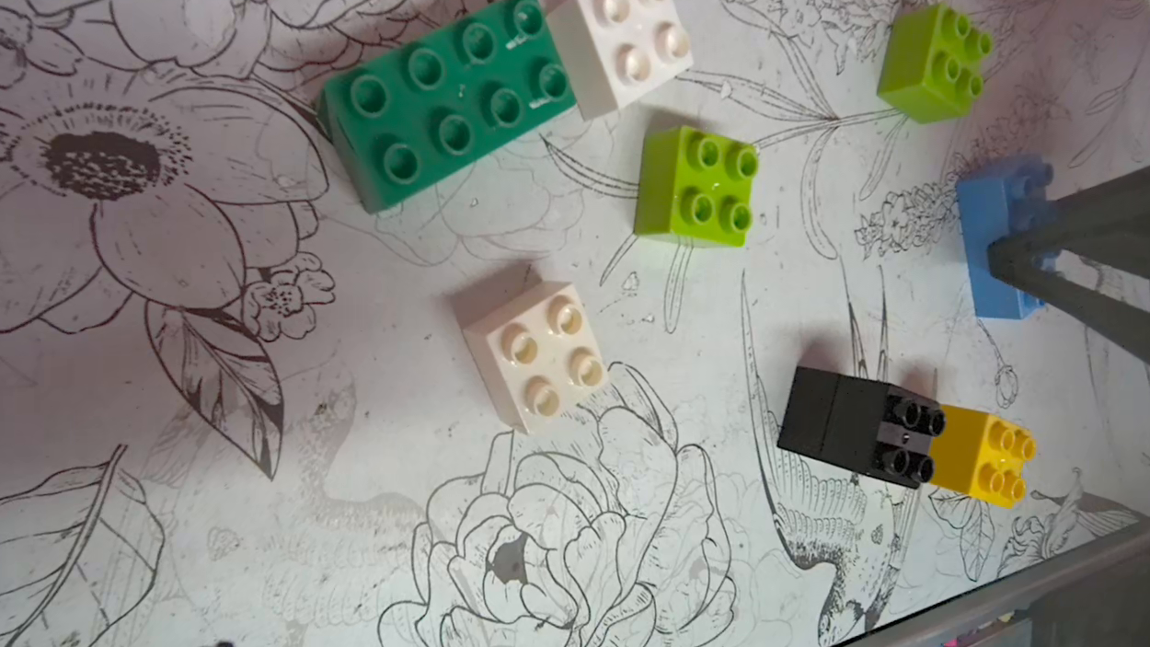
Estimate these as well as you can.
How much jaw opening does the lime square brick located at (695, 190) require?
(A) 18.3 centimeters
(B) 3.7 centimeters
(C) 6.3 centimeters
(D) 10.7 centimeters
B
Figure out whether the lime square brick located at (695, 190) or the long dark green plastic brick located at (425, 109) is nearer the camera.
(A) the lime square brick
(B) the long dark green plastic brick
B
How far does the camera sit from the white square plastic brick located at (621, 40)?
(A) 11.3 centimeters
(B) 28.4 centimeters
(C) 7.1 centimeters
(D) 17.9 centimeters
D
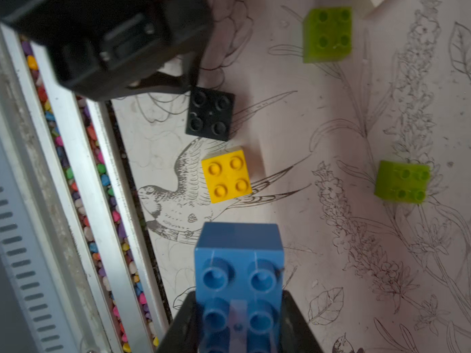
How much jaw opening does the yellow brick located at (224, 168) require?
(A) 0.4 centimeters
(B) 0.8 centimeters
(C) 1.6 centimeters
(D) 3.1 centimeters
D
How far does the camera sit from the yellow brick located at (224, 168)?
(A) 11.0 centimeters
(B) 16.7 centimeters
(C) 25.3 centimeters
(D) 38.3 centimeters
B
